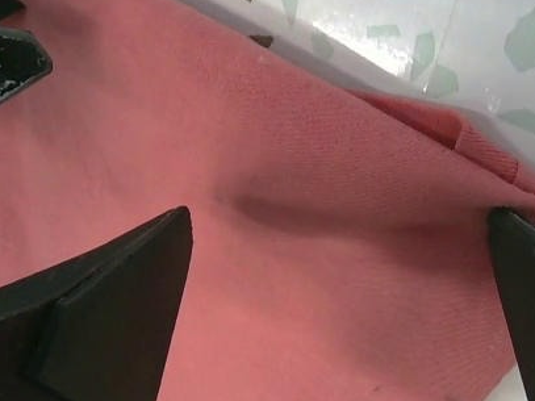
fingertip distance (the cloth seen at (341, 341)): 2 in
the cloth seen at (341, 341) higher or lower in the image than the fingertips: lower
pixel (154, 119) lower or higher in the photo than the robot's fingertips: higher
